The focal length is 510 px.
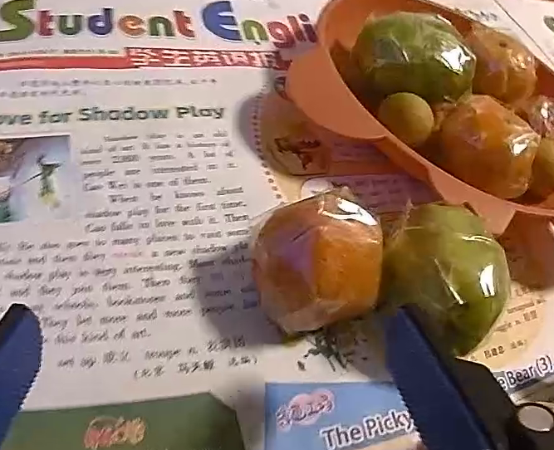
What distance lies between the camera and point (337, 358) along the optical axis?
0.157 meters

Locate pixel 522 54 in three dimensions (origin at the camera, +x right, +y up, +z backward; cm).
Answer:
(12.4, 8.0, -22.3)

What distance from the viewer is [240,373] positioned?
146 mm

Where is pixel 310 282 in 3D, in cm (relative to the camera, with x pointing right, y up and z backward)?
(0.9, -1.5, -13.7)

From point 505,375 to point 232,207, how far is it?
0.383 ft

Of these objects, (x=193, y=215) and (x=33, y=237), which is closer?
(x=33, y=237)

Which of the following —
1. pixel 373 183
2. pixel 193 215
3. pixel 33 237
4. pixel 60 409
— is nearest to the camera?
pixel 60 409

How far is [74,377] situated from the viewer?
13.2 cm

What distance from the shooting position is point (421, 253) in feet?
0.482

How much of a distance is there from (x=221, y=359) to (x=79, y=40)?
147mm

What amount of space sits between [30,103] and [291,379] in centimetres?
13.9

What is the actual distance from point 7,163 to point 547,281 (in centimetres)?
21.9

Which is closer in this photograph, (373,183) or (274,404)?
(274,404)

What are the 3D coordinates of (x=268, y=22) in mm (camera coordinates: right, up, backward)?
(-3, 101, -243)

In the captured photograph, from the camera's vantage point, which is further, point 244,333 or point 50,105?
point 50,105

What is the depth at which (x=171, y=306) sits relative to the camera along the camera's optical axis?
0.498 feet

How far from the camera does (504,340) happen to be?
0.578 ft

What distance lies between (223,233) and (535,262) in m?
0.133

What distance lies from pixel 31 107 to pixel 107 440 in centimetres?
12.6

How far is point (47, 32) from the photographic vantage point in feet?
0.646

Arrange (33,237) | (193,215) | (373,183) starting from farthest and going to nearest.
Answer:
(373,183)
(193,215)
(33,237)

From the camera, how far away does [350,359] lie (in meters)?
0.158

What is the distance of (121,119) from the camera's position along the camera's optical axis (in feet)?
0.605
